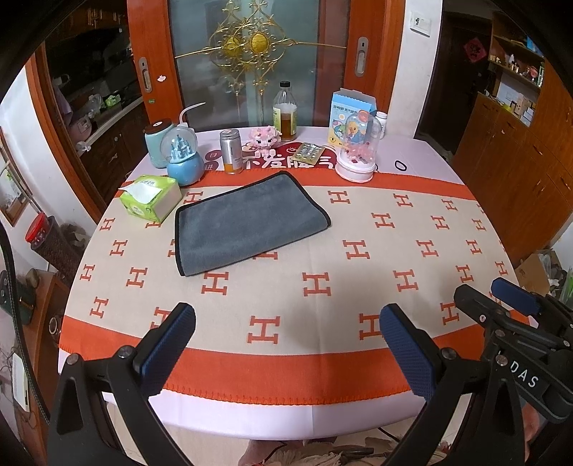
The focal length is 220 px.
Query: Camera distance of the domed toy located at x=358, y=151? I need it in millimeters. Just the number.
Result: 479
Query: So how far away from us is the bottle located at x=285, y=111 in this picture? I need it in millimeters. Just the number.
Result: 572
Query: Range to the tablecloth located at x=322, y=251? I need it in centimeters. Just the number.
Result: 40.4
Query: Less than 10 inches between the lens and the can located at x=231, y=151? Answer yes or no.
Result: no
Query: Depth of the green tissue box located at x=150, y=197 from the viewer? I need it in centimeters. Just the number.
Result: 40.5
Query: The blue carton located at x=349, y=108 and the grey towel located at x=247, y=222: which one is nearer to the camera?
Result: grey towel
